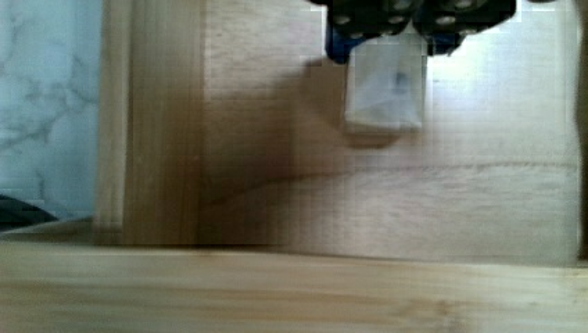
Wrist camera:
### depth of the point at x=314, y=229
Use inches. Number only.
7.9

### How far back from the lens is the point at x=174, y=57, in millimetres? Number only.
153

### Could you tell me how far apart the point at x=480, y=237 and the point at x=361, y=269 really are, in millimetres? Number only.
122

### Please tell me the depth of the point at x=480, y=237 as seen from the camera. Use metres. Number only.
0.199

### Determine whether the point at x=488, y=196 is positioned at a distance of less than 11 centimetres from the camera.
No.

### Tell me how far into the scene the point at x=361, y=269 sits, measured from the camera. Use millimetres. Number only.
99

